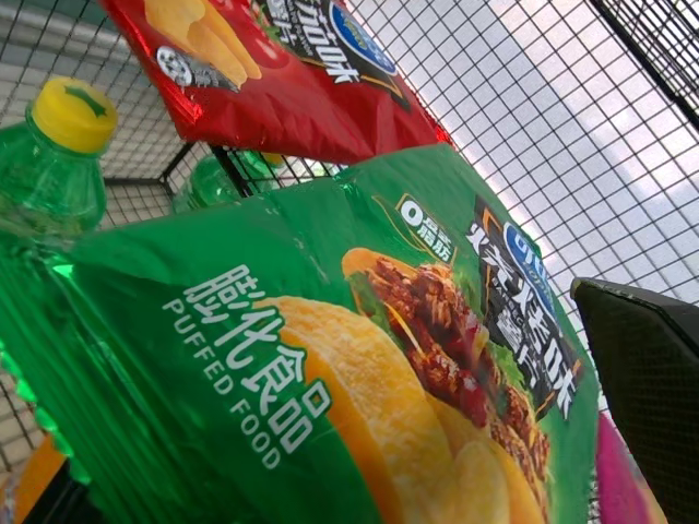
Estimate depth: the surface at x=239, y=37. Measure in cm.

17.1

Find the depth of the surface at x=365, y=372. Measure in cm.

8.0

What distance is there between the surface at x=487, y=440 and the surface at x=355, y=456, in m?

0.041

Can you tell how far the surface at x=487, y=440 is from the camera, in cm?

9.8

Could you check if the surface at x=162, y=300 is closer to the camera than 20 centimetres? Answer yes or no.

yes

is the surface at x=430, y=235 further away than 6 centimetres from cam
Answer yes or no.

yes

